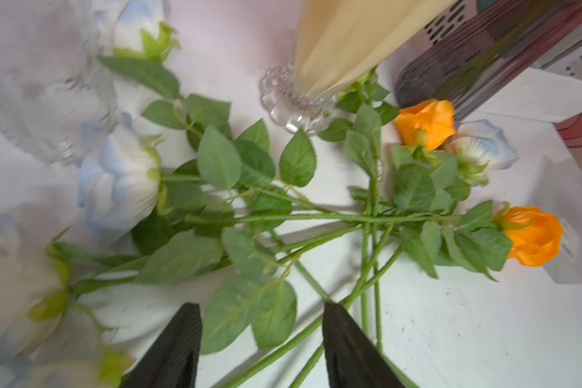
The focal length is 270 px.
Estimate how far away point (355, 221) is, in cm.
27.2
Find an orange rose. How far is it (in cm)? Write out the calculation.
Position in the image: (423, 121)
Opposite edges: (420, 103), (435, 148)
Span in the image = √((435 − 420)² + (148 − 103)²) = 47 px
Physical span ≈ 5.5 cm
Distance = focal length × physical span ÷ span in the image = 270 × 5.5 ÷ 47 = 31.6 cm
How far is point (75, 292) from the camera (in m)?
0.161
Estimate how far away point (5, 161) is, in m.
0.194
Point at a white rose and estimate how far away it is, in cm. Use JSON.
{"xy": [120, 169], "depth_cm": 16.7}
